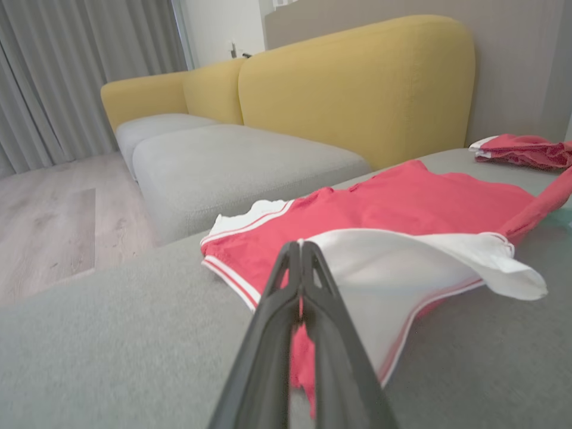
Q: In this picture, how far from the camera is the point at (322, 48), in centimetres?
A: 97.1 centimetres
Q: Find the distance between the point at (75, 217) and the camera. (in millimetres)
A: 1608 millimetres
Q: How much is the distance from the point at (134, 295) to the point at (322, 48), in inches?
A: 37.9 inches
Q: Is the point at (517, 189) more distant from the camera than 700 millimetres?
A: no
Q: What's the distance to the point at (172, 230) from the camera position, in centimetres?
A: 63.4 centimetres
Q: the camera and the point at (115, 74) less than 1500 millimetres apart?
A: no
